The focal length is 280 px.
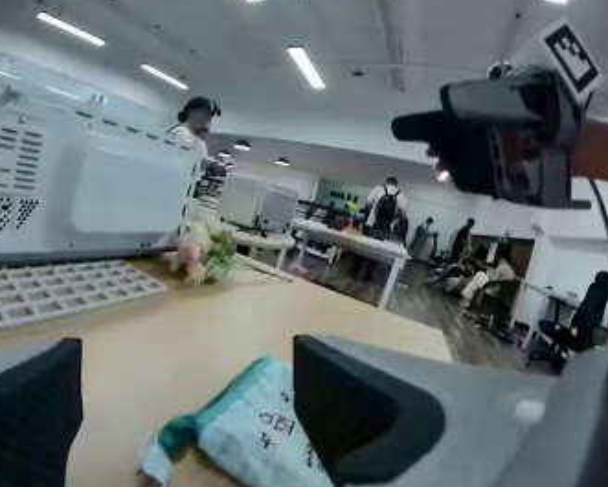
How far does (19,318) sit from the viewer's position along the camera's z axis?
0.597ft

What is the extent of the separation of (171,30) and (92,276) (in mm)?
5661

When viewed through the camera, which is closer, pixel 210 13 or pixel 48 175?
pixel 48 175

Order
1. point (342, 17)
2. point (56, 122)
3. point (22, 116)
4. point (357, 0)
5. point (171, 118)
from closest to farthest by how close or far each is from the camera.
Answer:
1. point (22, 116)
2. point (56, 122)
3. point (357, 0)
4. point (342, 17)
5. point (171, 118)

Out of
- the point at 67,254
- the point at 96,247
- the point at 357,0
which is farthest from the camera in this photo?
the point at 357,0

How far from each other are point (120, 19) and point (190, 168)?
564.4cm

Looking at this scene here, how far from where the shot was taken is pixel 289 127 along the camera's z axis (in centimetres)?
538.7

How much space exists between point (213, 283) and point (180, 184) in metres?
0.208

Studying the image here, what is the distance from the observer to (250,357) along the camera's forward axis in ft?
1.079

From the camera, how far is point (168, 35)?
13.197 ft

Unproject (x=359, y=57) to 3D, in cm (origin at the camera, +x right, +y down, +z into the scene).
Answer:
(112.2, -300.6, 426.8)

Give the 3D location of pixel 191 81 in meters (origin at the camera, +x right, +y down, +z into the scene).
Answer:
(-2.324, -3.708, 5.284)

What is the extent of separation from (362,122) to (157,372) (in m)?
5.565

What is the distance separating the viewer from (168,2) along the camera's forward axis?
3.035m

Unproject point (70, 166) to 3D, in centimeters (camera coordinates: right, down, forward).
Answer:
(-30.4, -10.0, 27.0)

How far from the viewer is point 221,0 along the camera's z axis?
3078 mm

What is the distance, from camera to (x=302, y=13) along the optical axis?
3.311 meters

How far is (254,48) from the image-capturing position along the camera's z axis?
4383 mm

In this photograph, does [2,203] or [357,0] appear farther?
[357,0]

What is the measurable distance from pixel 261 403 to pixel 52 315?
239 millimetres

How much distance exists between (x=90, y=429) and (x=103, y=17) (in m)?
6.181

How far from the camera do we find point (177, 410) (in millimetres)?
202

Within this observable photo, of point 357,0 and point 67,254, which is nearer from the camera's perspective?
point 67,254
